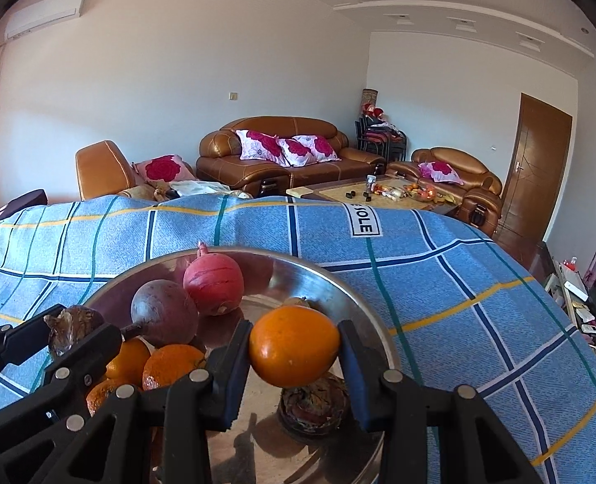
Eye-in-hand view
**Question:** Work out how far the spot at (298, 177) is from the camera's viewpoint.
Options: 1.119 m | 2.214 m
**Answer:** 2.214 m

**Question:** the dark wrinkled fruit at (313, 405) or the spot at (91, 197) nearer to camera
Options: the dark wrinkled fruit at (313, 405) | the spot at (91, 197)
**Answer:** the dark wrinkled fruit at (313, 405)

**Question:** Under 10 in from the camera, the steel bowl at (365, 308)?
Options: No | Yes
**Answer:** Yes

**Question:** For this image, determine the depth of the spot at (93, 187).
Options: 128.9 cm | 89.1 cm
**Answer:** 89.1 cm

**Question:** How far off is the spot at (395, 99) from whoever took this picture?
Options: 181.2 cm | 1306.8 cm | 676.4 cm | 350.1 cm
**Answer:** 350.1 cm

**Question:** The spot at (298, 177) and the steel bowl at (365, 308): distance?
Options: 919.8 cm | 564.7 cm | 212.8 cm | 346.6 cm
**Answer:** 212.8 cm

